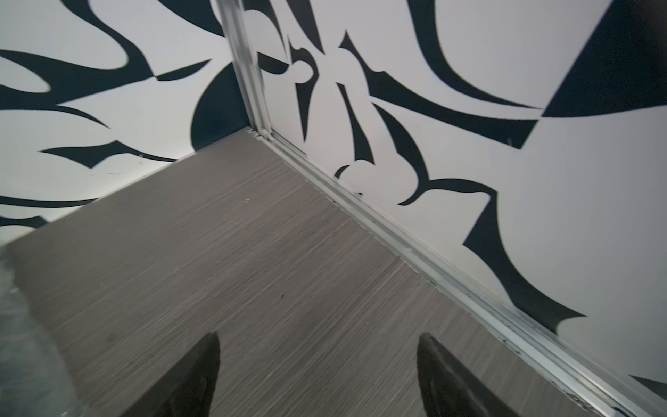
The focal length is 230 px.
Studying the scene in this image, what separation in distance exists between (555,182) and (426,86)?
13.7 cm

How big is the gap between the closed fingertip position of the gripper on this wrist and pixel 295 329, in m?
0.166

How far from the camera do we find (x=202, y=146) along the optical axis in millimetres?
512

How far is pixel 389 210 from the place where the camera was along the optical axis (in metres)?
0.370

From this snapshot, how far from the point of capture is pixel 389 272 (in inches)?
10.98

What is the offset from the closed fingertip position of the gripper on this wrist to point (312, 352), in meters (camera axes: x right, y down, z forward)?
(-0.009, 0.080, 0.134)

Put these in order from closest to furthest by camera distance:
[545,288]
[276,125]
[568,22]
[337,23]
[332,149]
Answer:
[568,22]
[545,288]
[337,23]
[332,149]
[276,125]

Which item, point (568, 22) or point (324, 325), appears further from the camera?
point (324, 325)

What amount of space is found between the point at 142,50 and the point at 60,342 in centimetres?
39.5

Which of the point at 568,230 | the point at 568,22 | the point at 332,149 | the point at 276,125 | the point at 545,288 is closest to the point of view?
the point at 568,22

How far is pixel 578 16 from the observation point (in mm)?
141

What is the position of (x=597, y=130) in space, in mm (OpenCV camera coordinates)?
(189, -51, 159)

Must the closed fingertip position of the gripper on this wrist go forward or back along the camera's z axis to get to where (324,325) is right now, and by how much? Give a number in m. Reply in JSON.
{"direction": "forward", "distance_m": 0.150}

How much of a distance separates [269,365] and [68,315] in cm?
25.8

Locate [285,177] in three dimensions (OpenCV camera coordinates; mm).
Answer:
(-64, -54, 411)

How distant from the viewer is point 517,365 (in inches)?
8.36

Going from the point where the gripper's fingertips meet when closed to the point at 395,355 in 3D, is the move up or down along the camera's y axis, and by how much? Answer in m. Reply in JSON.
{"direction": "down", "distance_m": 0.078}

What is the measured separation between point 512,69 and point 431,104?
72 millimetres

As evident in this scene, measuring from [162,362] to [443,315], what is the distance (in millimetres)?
292

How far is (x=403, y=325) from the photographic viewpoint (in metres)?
0.240

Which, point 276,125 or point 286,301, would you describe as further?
point 276,125

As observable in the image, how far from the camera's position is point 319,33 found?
317mm

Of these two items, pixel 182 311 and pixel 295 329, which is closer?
pixel 295 329

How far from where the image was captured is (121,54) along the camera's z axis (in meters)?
0.362

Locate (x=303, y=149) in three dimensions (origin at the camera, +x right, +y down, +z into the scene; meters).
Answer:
(-0.040, -0.122, 0.501)

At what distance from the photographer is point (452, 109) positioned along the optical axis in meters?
0.228

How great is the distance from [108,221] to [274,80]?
1.211 feet
